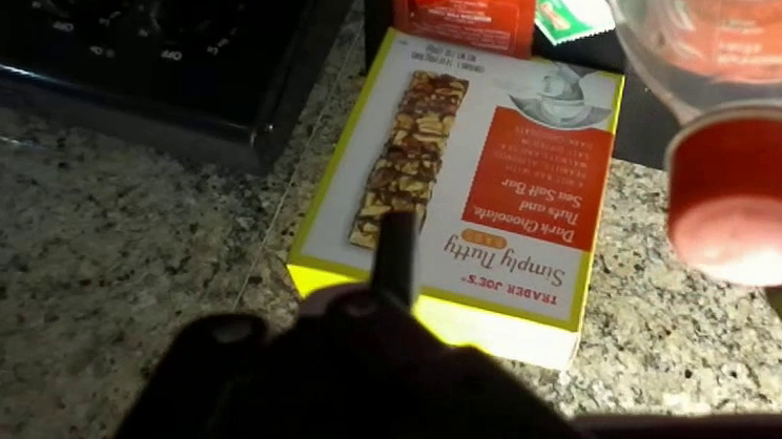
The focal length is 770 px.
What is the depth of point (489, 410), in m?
0.089
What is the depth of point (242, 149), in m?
0.486
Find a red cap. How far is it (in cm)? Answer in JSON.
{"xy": [776, 253], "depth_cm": 12.6}
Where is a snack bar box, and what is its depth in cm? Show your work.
Location: (477, 138)
Edges: (327, 169), (597, 223)
Size in pixels = √((597 − 327)² + (223 − 169)²) = 275 px
Actual size ≈ 13.4 cm
Distance = focal length × actual size ÷ size in pixels = 770 × 13.4 ÷ 275 = 37.5 cm
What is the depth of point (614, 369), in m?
0.501
